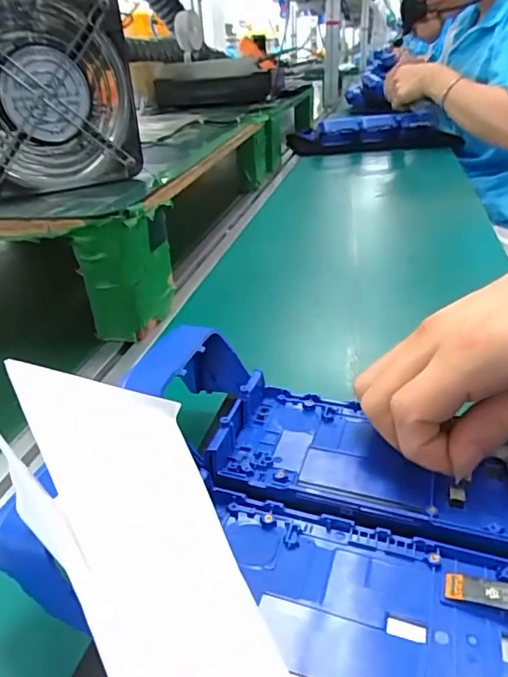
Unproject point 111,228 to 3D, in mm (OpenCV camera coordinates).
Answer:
(-104, -79, 373)

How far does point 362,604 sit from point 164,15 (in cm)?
179.4

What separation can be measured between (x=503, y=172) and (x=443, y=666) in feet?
3.70

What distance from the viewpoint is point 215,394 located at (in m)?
0.33

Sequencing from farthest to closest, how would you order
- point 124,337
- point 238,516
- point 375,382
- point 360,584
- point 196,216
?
point 196,216
point 124,337
point 375,382
point 238,516
point 360,584

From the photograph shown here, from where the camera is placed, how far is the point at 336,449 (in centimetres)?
27.2

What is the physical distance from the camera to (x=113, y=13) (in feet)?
1.41

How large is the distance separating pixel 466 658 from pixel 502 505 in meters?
0.08

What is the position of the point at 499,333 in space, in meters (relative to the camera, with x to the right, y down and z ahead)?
(0.101, -0.001, 0.218)

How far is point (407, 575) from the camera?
0.20 metres

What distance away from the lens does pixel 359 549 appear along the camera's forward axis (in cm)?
21.5

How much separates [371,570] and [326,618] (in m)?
0.03

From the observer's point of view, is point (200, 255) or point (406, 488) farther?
point (200, 255)

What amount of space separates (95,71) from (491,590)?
18.24 inches

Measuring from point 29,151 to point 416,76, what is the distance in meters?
0.87

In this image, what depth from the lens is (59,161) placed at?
45.4 centimetres

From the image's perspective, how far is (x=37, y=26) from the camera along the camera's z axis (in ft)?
1.32

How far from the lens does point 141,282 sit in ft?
1.36

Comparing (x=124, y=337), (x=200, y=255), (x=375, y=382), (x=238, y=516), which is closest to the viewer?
(x=238, y=516)

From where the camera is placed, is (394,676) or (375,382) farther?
(375,382)

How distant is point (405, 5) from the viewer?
246.4 centimetres

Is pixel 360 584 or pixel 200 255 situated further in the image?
pixel 200 255

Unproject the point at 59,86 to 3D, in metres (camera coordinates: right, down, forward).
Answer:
(-0.161, -0.208, 0.429)
